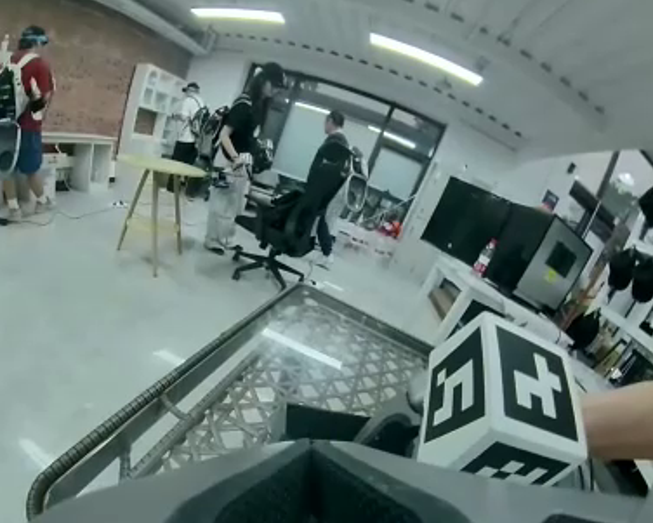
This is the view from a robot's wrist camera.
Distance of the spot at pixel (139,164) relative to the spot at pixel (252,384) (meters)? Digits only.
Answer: 1.59
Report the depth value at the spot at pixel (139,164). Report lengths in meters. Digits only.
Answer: 1.31
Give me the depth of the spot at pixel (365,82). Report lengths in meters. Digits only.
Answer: 3.99
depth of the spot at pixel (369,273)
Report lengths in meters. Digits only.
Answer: 3.31
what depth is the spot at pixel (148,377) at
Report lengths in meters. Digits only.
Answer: 0.86
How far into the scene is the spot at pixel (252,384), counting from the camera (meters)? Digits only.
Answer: 0.30
